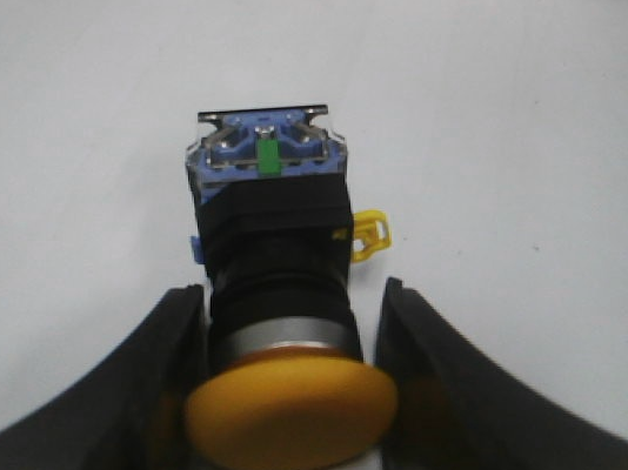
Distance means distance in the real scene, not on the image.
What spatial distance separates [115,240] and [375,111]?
87 mm

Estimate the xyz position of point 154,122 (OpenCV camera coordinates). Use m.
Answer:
(-0.049, -0.035, 0.174)

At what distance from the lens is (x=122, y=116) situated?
0.176 m

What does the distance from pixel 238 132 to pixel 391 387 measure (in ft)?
0.200

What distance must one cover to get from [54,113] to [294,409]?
13.0 centimetres

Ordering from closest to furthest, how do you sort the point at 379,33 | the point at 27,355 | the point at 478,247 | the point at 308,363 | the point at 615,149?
the point at 308,363, the point at 27,355, the point at 478,247, the point at 615,149, the point at 379,33

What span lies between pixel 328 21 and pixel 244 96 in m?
0.050

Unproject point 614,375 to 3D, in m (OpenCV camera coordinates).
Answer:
(0.067, 0.031, 0.134)

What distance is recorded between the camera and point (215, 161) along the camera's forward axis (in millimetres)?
120

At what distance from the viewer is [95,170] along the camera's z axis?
0.533ft

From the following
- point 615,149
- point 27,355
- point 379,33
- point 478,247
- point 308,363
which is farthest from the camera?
point 379,33

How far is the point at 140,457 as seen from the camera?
78mm

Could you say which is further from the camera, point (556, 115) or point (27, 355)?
point (556, 115)

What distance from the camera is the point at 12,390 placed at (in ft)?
0.416

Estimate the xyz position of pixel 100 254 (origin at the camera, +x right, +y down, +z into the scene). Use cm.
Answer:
(-5.5, 0.5, 14.7)

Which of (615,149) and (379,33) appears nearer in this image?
(615,149)

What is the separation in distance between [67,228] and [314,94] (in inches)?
3.35

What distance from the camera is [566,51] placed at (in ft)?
0.653

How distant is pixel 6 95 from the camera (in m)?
0.180

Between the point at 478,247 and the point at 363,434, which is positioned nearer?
the point at 363,434

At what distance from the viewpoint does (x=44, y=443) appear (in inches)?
2.60

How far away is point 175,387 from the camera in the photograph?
9.8 cm

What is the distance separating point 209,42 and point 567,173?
12.3 cm
